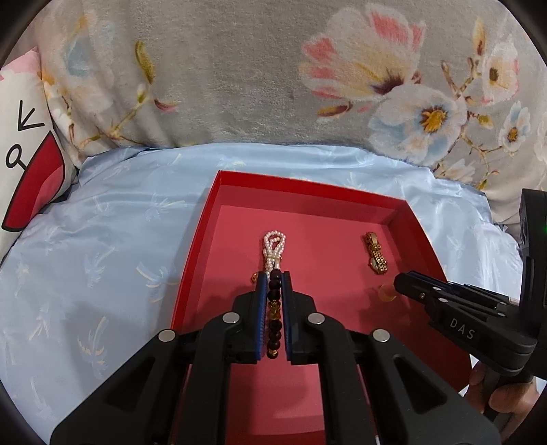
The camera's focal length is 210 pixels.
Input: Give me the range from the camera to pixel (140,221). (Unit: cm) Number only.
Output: 20.4
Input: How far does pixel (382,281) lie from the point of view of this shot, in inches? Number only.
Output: 8.1
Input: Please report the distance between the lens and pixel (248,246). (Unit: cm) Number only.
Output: 21.3
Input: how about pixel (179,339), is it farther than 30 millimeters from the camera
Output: Yes.
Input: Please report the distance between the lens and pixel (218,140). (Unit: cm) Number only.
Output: 31.8
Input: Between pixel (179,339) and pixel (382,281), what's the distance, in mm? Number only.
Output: 213
